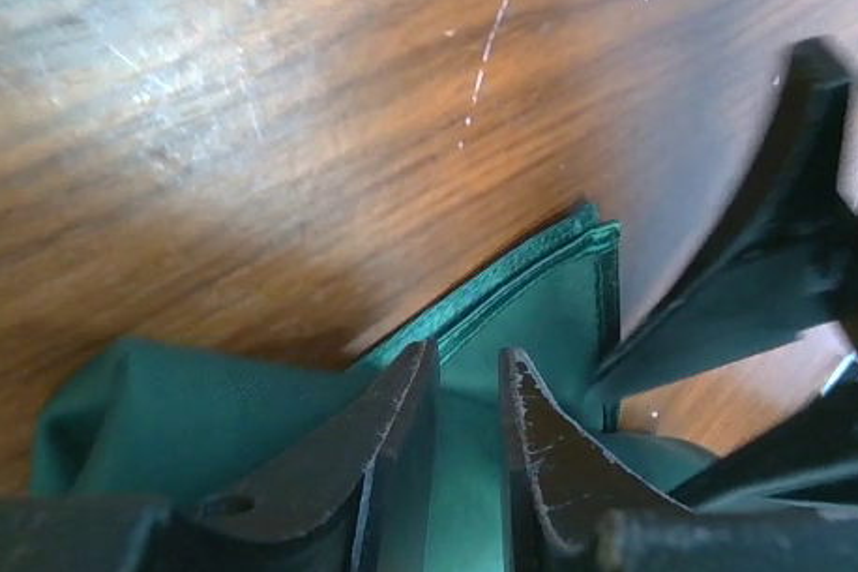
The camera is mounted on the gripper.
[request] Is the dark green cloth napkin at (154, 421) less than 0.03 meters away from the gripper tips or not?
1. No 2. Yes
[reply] 1
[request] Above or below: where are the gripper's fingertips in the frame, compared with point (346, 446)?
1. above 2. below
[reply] 1
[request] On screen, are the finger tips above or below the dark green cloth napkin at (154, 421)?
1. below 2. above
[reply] 2
